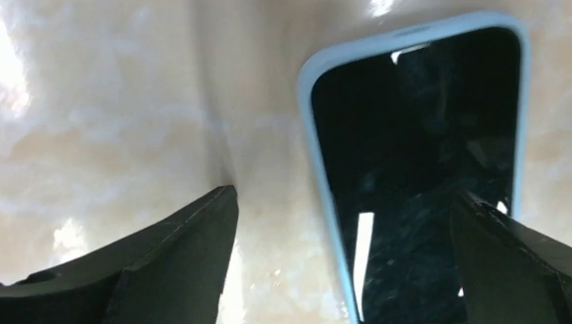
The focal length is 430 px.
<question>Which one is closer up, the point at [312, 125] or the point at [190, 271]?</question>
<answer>The point at [190, 271]</answer>
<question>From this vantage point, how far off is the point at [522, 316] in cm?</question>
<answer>8.5 cm</answer>
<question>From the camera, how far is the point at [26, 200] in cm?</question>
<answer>14.9 cm</answer>
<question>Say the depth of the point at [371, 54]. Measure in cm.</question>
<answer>12.2 cm</answer>
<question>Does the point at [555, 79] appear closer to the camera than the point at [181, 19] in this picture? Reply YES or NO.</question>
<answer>NO</answer>
